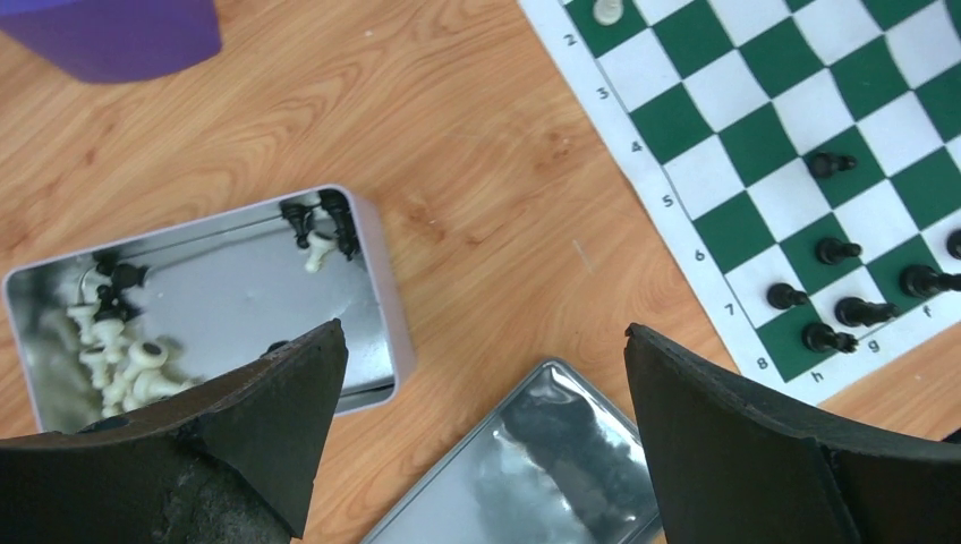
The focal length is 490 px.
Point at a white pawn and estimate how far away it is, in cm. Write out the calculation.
Position in the image: (82, 312)
Endpoints: (82, 305), (86, 345)
Size in pixels = sqrt((86 - 82)**2 + (345 - 305)**2) = 40 px
Physical size ~ 2.4 cm
Distance = focal length * physical size / size in pixels = 490 * 2.4 / 40 = 29.4 cm
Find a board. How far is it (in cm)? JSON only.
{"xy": [725, 87], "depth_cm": 28.5}
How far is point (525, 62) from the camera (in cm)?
28.9
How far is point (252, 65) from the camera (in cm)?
29.4
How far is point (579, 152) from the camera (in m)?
0.289
